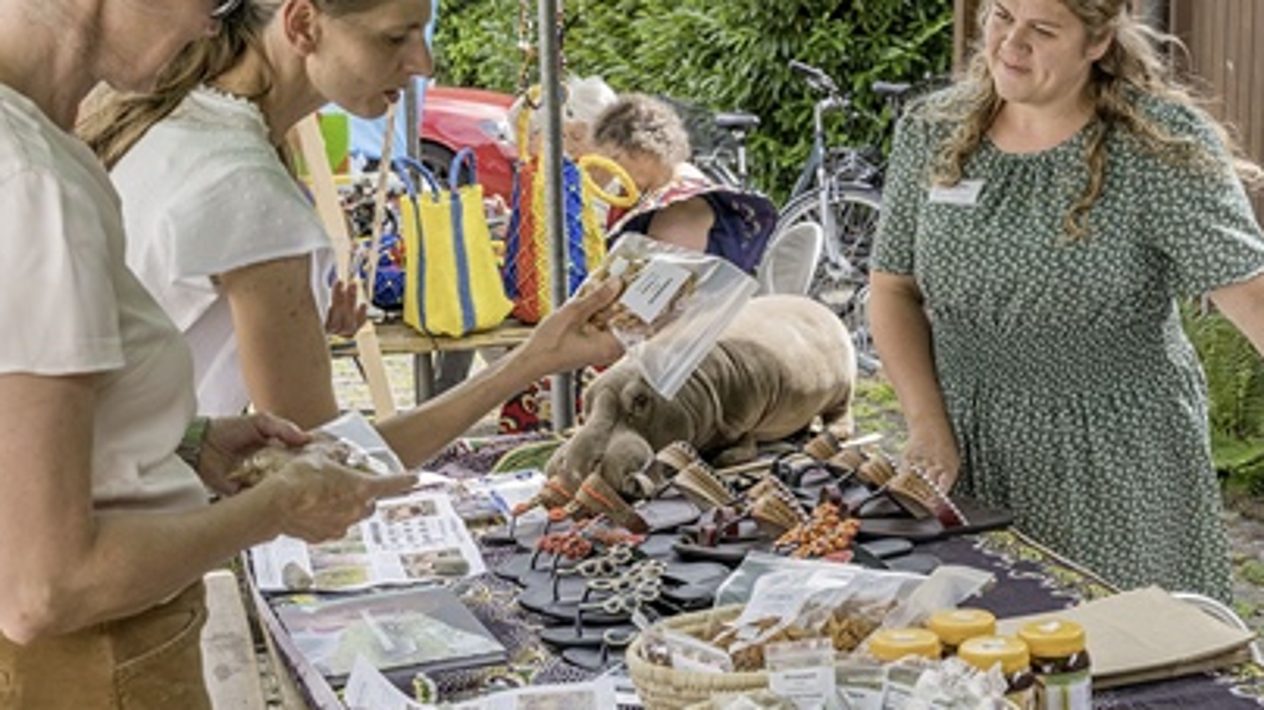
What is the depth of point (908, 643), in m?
1.903
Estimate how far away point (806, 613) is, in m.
2.096
